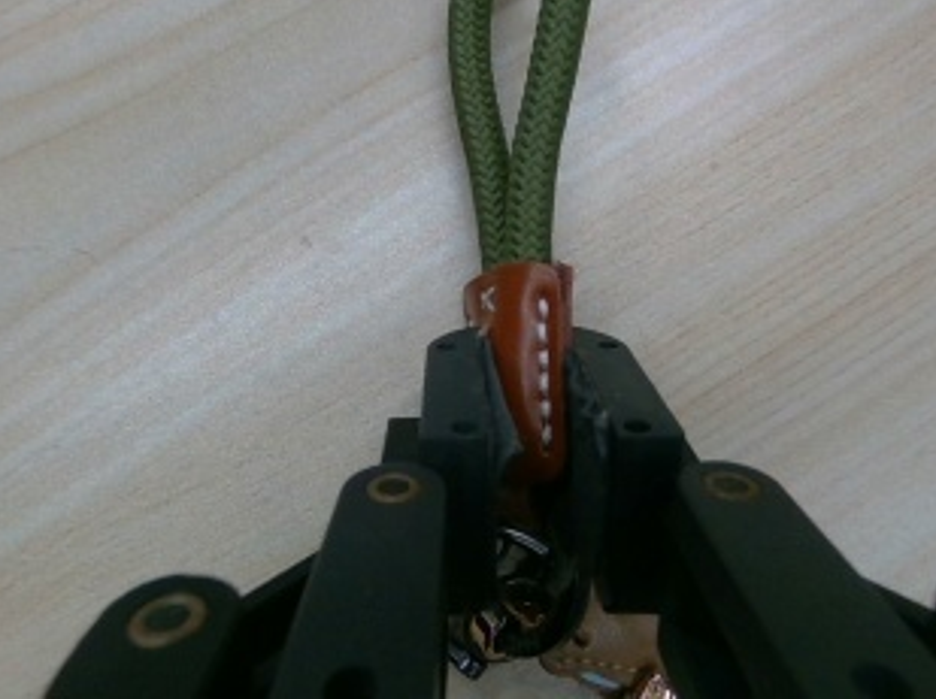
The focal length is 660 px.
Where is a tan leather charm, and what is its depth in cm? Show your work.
Pixel: (519, 295)
Edges: (517, 264), (517, 482)
Apparent size = 482 − 264 = 218 px
Real size ≈ 2.8 cm
Depth = focal length × real size / apparent size = 660 × 2.8 / 218 = 8.5 cm
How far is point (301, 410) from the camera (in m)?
0.115
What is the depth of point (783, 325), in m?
0.118
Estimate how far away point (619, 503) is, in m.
0.074
